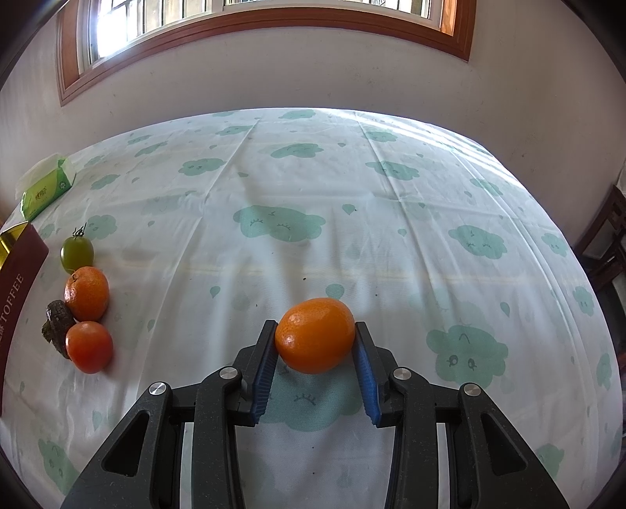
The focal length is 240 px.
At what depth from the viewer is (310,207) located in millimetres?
201

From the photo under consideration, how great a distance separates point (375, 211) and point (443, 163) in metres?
0.19

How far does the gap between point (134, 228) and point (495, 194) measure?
0.44 metres

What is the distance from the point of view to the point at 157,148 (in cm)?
30.9

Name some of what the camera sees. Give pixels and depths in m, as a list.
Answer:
- orange [314,334]: 0.098 m
- tablecloth [352,195]: 0.215 m

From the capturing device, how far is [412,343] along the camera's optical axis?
126 mm

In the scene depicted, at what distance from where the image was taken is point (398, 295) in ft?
0.48

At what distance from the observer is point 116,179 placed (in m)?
0.25

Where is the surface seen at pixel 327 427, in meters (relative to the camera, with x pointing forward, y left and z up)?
(0.097, -0.007, -0.078)

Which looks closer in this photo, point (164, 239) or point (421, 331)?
point (421, 331)

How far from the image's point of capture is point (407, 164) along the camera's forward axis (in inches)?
10.78

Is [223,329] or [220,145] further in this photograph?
[220,145]

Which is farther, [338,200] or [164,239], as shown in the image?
[338,200]

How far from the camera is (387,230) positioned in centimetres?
18.7

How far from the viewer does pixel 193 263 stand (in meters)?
0.16

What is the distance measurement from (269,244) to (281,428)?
0.395 feet

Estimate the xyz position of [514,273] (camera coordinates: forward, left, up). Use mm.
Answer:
(164, -185, -8)

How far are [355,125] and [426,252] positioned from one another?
296 mm
